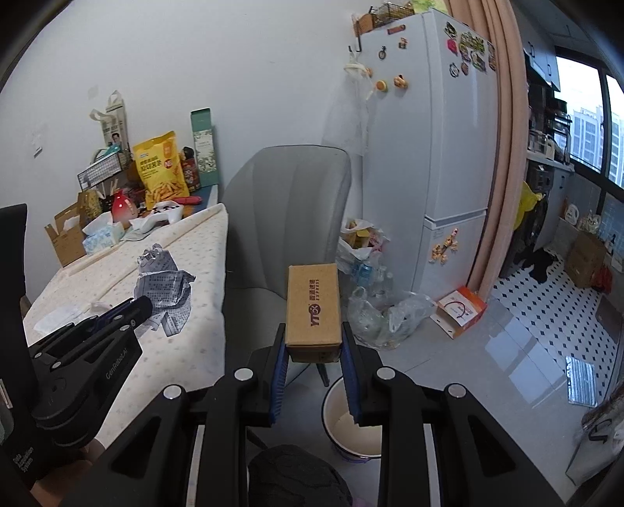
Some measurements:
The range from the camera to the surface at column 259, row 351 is 9.8 centimeters.
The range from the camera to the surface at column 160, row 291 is 17.5 centimeters.
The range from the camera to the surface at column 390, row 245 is 116.0 centimeters.
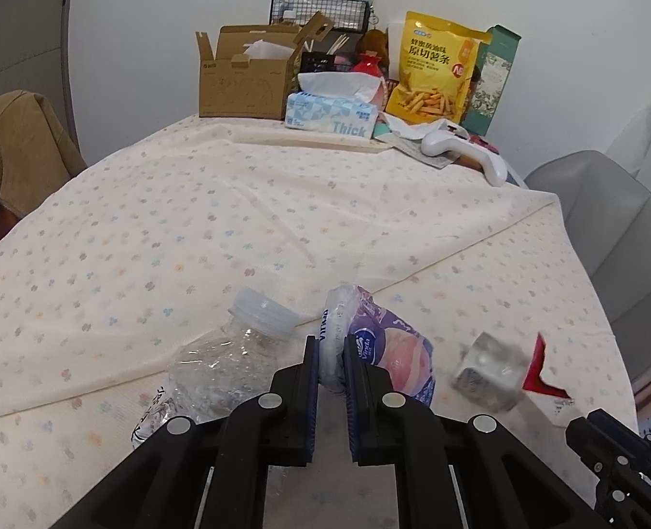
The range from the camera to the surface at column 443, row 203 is 30.5 centimeters.
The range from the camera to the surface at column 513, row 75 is 63.0 centimeters.
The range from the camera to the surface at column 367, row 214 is 27.7 centimeters.
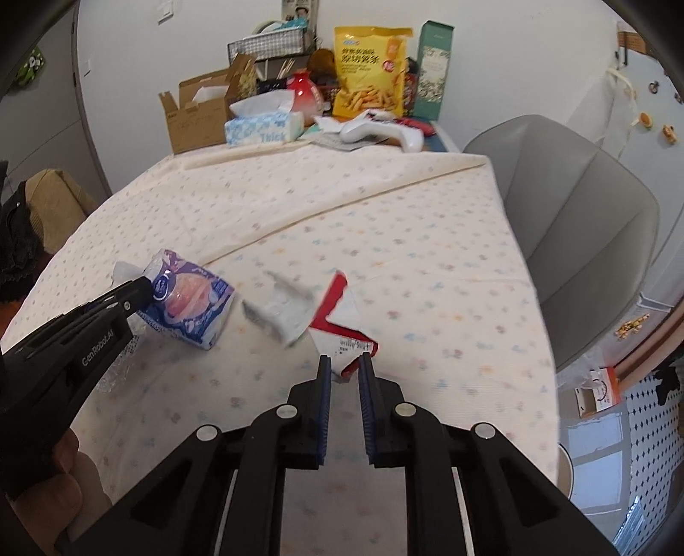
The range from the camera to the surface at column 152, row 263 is 15.5 centimeters.
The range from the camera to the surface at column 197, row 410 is 14.0 centimeters.
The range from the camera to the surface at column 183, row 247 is 23.7 centimeters.
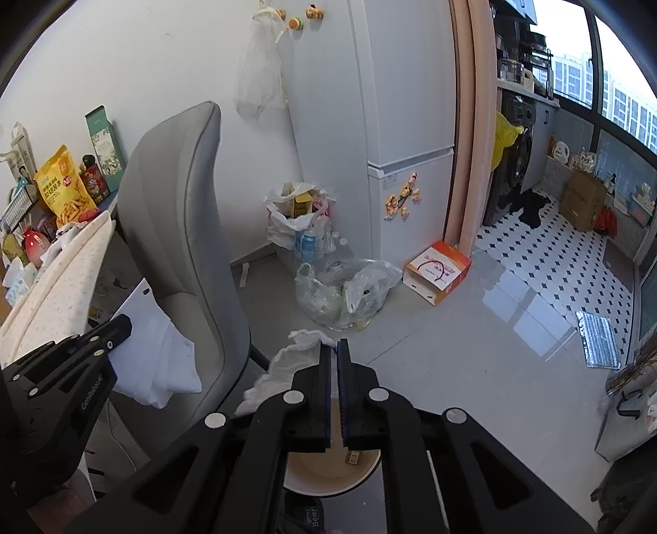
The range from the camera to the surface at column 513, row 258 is 114.7 centimeters.
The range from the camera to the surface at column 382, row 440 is 6.4 centimeters.
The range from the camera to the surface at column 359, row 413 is 7.4 centimeters.
